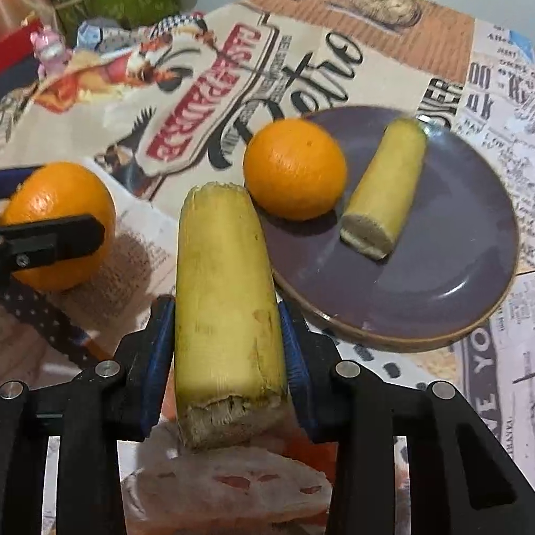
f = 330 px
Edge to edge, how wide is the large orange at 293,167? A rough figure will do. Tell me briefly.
Maybe 60 millimeters.
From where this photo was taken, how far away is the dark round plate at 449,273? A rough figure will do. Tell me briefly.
Around 164 millimeters.
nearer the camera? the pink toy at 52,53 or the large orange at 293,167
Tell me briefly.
Closer: the large orange
